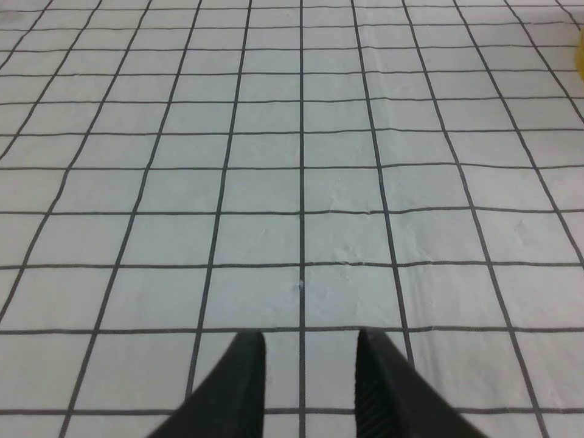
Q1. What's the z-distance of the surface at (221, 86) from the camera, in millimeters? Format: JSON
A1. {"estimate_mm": 407}

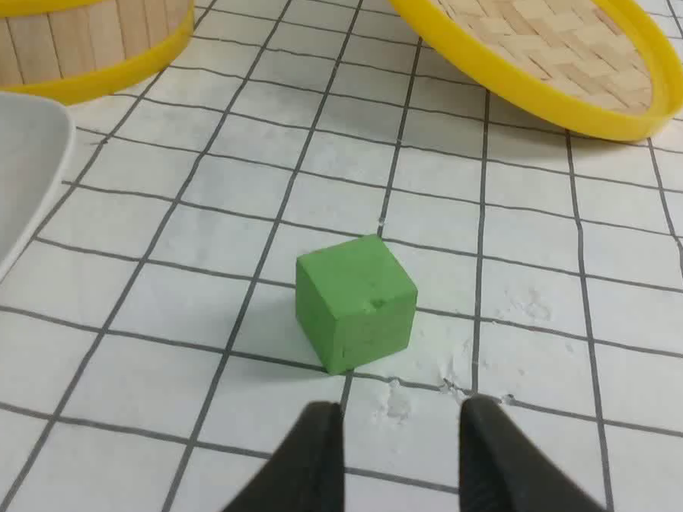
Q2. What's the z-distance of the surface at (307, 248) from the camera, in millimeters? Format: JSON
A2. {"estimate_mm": 309}

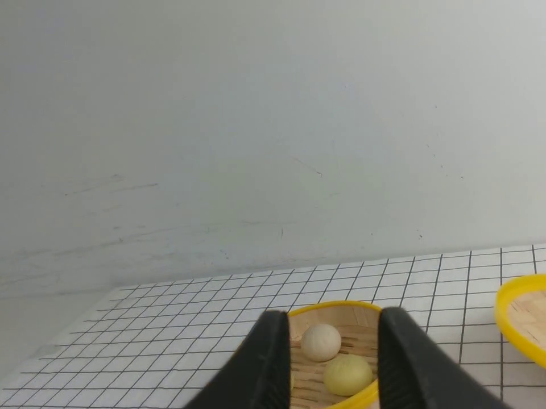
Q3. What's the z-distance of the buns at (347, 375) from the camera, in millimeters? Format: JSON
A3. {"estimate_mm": 569}

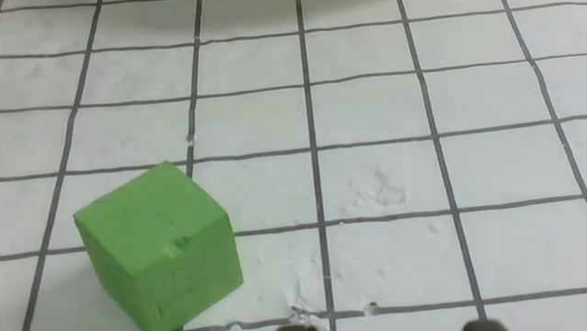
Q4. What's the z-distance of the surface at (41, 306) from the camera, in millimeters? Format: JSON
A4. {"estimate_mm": 274}

